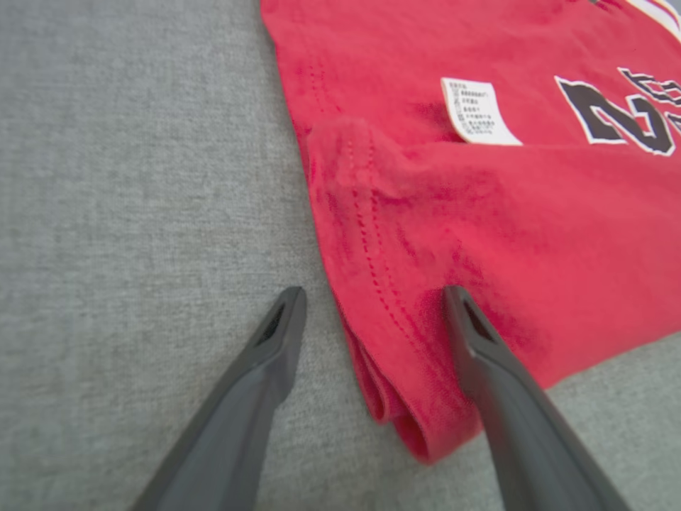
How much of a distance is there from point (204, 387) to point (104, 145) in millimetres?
69

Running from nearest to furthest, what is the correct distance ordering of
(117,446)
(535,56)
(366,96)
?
(117,446) < (366,96) < (535,56)

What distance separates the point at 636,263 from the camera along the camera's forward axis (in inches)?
4.73

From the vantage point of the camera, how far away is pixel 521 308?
0.100 metres

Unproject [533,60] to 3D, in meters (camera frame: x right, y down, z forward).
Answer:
(0.095, -0.097, 0.159)

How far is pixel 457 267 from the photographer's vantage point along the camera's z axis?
0.335 feet

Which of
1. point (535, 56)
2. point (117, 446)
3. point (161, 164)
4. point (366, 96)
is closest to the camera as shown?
point (117, 446)

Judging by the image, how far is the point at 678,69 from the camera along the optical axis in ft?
0.712

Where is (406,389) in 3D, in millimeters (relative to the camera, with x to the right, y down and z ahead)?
(16, 33, 86)

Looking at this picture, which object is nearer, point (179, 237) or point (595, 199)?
point (179, 237)

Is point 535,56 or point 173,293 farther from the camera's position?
point 535,56

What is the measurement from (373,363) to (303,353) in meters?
0.018

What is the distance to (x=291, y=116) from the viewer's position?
0.372ft

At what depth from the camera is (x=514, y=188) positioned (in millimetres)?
111

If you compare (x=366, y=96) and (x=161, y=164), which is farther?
(x=366, y=96)

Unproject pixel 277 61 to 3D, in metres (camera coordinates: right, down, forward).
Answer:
(-0.022, -0.068, 0.123)

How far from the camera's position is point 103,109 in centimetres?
10.2

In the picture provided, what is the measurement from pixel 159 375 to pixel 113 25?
11.0cm

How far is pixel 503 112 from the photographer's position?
0.135 metres

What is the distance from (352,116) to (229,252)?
2.10 inches

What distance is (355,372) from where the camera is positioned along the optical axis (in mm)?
92

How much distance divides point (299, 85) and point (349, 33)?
37mm

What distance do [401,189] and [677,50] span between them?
1.014 feet
